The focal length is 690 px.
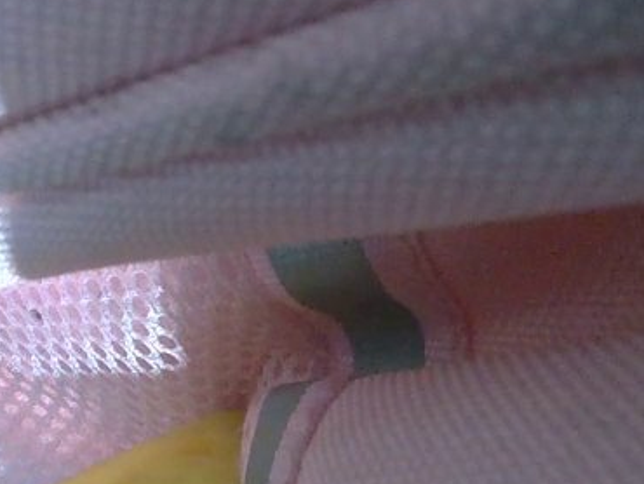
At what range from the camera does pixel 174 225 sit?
0.066m

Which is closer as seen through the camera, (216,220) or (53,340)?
(216,220)

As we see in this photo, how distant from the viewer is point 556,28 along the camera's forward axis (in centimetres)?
4.8

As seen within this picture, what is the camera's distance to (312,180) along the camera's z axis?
60 mm

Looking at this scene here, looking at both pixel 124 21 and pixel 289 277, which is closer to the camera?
pixel 124 21

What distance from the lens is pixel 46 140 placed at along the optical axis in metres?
0.063

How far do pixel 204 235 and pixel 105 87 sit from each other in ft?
0.055

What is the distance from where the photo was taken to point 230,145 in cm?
6.0

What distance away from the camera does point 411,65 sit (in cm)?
5.1

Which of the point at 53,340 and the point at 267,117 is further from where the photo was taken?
the point at 53,340

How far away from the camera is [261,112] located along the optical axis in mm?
56

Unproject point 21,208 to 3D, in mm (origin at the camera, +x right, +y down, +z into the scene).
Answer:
(-32, -4, 70)

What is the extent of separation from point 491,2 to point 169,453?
0.058m

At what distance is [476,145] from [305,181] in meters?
0.015

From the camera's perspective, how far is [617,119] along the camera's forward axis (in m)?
0.052

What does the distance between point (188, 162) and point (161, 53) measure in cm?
1.1

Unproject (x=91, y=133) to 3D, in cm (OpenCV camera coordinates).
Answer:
(-2.1, -1.0, 6.1)

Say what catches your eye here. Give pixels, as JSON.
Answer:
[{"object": "pink mesh fabric", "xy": [61, 335]}]
